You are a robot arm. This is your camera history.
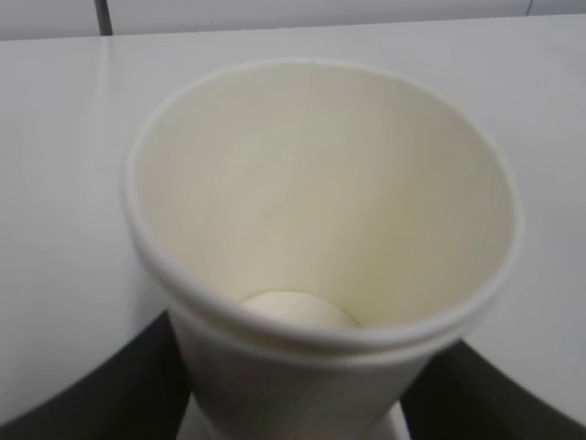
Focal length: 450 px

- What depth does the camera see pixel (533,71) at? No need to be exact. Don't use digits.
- Thirty-three centimetres.
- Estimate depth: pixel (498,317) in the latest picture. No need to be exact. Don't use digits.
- Fifteen centimetres.
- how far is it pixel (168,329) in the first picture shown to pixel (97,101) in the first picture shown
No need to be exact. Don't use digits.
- Nineteen centimetres.
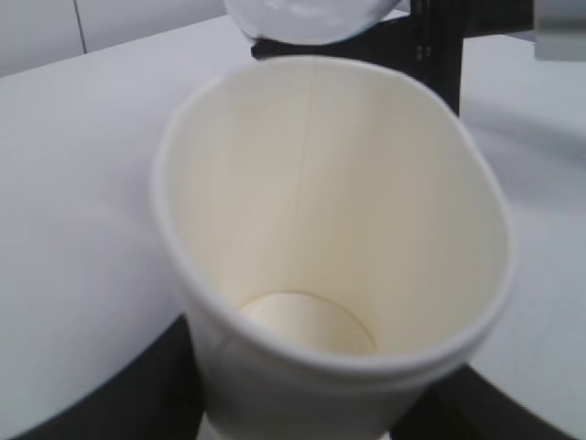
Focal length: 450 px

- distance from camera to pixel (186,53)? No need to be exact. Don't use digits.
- Forty-three centimetres.
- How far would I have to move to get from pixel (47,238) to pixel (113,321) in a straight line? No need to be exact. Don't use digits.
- Six centimetres.
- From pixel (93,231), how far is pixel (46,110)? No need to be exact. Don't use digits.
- Fifteen centimetres.
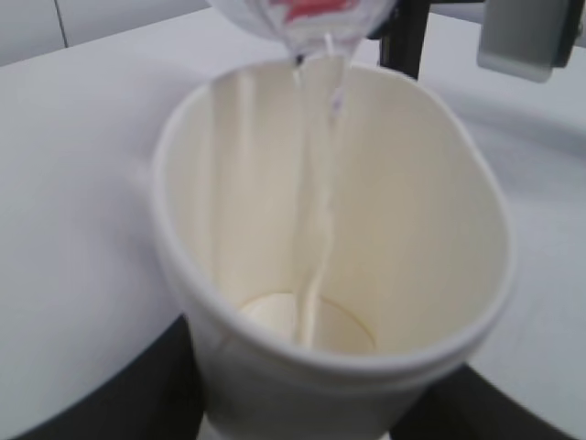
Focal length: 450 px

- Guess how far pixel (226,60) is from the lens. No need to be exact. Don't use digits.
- Forty-one centimetres.
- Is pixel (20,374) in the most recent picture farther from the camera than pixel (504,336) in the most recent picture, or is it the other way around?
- Pixel (504,336) in the most recent picture.
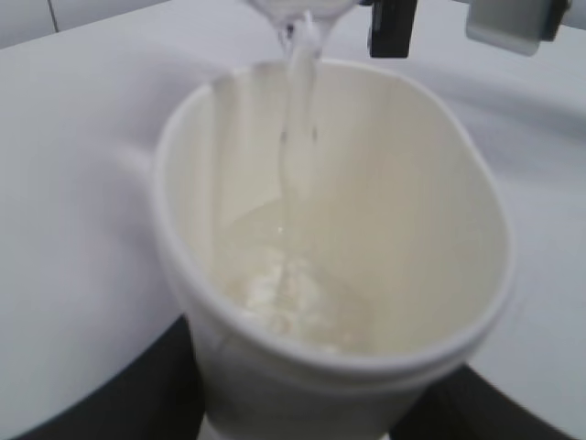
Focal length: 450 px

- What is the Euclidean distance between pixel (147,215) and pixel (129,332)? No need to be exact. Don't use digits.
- Seven centimetres.
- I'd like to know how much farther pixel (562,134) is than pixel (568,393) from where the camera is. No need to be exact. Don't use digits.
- Fifteen centimetres.
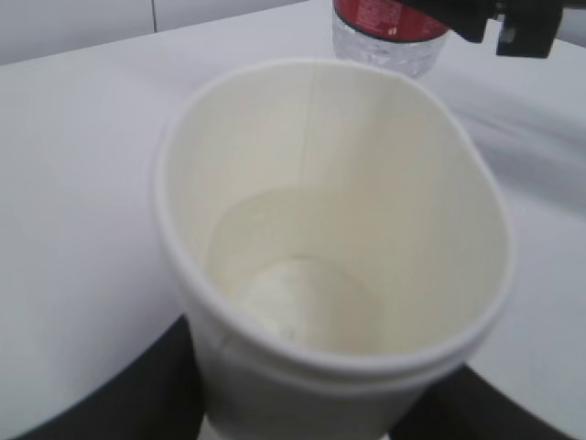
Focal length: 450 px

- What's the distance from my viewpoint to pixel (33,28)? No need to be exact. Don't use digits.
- Thirty-five centimetres.
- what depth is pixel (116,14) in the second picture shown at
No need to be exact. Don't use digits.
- Forty-three centimetres.
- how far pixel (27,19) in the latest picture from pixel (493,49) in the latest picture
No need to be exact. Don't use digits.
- Forty-five centimetres.
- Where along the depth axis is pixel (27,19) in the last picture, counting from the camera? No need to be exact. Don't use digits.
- Thirty-four centimetres.
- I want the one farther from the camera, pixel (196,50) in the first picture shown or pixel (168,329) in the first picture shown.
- Pixel (196,50) in the first picture shown.
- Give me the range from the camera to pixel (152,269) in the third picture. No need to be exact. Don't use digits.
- Nineteen centimetres.
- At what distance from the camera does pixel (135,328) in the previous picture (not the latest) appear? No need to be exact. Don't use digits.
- Sixteen centimetres.
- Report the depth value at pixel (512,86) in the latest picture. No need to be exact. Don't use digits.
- Forty-one centimetres.
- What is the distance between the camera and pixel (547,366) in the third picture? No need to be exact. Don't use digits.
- Seventeen centimetres.
